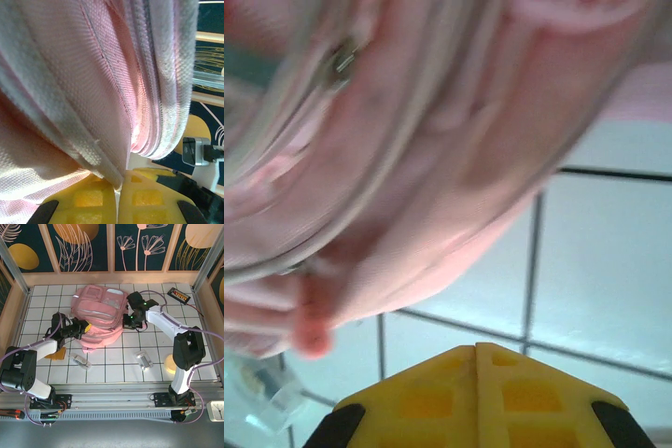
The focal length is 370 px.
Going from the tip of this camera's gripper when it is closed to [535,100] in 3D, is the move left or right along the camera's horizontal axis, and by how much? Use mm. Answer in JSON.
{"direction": "right", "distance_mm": 25}

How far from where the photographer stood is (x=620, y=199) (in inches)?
6.69

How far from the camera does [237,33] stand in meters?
0.098

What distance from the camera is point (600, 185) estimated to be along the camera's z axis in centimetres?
17.2

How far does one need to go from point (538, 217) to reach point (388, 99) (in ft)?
0.339

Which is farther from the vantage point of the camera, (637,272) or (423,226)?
(637,272)

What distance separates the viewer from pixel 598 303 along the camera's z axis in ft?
0.609

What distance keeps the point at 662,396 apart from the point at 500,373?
0.159 metres

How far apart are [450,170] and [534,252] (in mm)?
86

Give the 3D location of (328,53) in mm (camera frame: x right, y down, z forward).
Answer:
(-34, -48, 105)

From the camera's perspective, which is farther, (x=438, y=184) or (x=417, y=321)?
(x=417, y=321)

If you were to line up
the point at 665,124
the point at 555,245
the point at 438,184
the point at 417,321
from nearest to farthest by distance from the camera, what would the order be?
the point at 438,184 < the point at 665,124 < the point at 555,245 < the point at 417,321

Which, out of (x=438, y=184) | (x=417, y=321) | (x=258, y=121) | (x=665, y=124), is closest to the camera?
(x=258, y=121)

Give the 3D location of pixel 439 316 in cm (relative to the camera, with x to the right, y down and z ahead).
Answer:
(-0.5, 5.8, 23.0)

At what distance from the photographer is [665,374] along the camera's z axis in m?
0.179

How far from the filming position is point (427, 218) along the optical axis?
0.426ft

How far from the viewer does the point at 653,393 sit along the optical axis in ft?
0.603

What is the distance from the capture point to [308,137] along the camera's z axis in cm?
12.0

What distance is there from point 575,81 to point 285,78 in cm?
9.5

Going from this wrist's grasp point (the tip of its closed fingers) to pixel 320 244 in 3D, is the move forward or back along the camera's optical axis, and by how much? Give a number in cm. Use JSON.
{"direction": "forward", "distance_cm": 3.8}

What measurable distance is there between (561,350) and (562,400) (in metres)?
0.149

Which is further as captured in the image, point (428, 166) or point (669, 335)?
point (669, 335)

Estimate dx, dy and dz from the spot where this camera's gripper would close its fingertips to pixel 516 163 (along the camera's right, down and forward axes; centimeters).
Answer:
(1.8, -5.7, 3.9)

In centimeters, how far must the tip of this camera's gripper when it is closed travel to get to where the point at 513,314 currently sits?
12.0

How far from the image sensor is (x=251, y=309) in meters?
0.155

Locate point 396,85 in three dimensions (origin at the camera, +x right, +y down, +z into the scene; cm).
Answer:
(-1.6, -4.3, 11.5)

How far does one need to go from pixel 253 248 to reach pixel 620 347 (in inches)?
6.95
